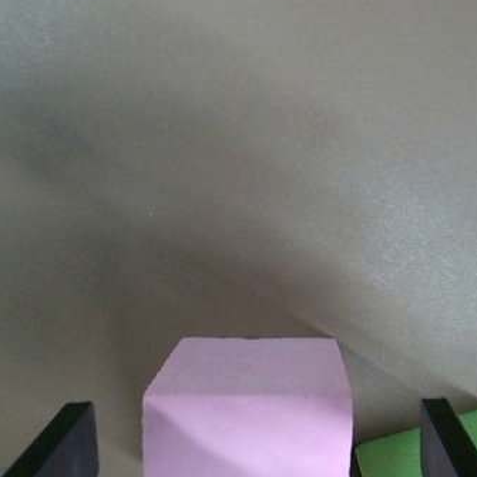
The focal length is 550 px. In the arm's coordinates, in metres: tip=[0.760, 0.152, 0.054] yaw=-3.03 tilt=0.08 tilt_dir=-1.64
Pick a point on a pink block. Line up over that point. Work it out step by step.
Pink block: at (248, 440)
Where the gripper would land: (260, 407)
Gap right in the picture ≈ -0.003 m
Gap up in the picture ≈ -0.009 m
Picture right, in the arm's axes = (cos(yaw), sin(yaw)) = (cos(-3.03), sin(-3.03)) = (-0.994, -0.111)
Picture up, in the arm's axes = (-sin(yaw), cos(yaw)) = (0.111, -0.994)
Move = gap right × picture right + gap up × picture up = -0.003 × (-0.994, -0.111) + (-0.009) × (0.111, -0.994) = (0.002, 0.009) m
Target = tip + move = (0.760, 0.152) + (0.002, 0.009) = (0.762, 0.161) m
Length of the move = √(0.002² + 0.009²) = 0.009 m
Lined up before the move (within 0.02 m)? 0.009 < 0.02, so yes
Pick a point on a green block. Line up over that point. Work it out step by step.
Green block: at (400, 476)
Where the gripper would land: (260, 407)
Gap right in the picture ≈ 0.049 m
Gap up in the picture ≈ -0.039 m
Picture right, in the arm's axes = (cos(yaw), sin(yaw)) = (cos(-3.03), sin(-3.03)) = (-0.994, -0.111)
Picture up, in the arm's axes = (-sin(yaw), cos(yaw)) = (0.111, -0.994)
Move = gap right × picture right + gap up × picture up = 0.049 × (-0.994, -0.111) + (-0.039) × (0.111, -0.994) = (-0.053, 0.033) m
Target = tip + move = (0.760, 0.152) + (-0.053, 0.033) = (0.707, 0.185) m
Length of the move = √((-0.053)² + 0.033²) = 0.062 m
Lined up before the move (within 0.02 m)? 0.062 ≥ 0.02, so no
